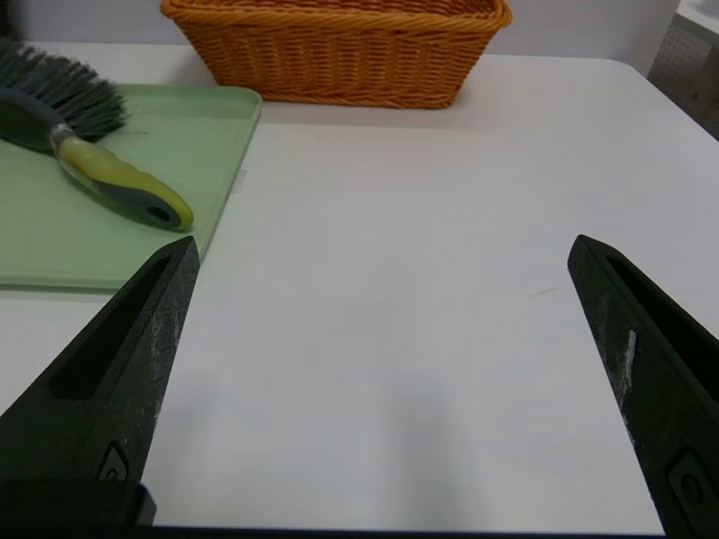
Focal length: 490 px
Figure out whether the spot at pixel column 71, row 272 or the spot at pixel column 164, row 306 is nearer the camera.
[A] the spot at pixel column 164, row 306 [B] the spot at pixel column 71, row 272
A
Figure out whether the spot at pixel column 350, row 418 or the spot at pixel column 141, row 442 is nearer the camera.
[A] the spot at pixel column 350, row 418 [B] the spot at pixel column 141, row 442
B
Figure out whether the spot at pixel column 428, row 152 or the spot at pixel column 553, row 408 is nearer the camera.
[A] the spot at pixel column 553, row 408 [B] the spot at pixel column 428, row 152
A
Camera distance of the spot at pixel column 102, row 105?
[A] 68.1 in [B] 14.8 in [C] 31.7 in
B
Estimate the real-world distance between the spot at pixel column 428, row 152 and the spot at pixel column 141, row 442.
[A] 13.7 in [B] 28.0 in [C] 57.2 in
A
